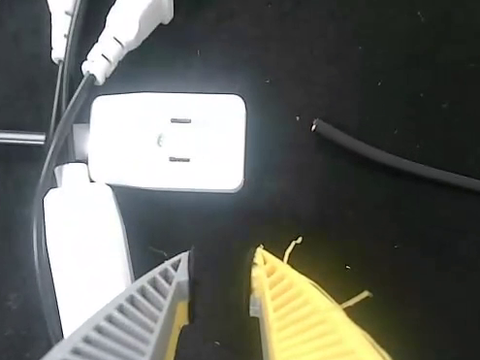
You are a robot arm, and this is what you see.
the white outlet socket real width ... 30 mm.
camera-to-long white casing distance ... 128 mm.
the white outlet socket span ... 49 mm.
the white outlet socket depth (from camera) ... 139 mm.
